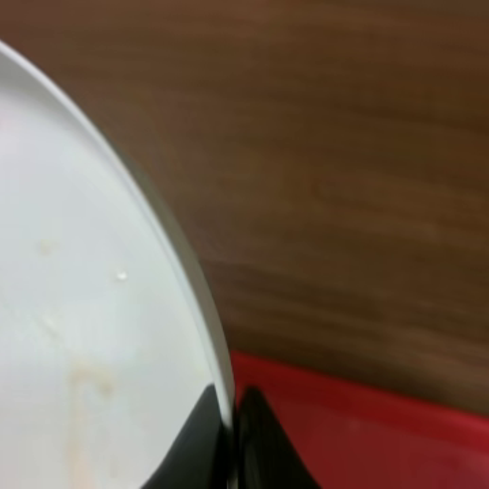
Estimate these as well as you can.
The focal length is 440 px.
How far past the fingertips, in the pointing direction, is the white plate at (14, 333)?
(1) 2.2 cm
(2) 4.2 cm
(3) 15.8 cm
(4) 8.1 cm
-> 2
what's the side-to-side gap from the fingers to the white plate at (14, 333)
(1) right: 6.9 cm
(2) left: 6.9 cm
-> 2
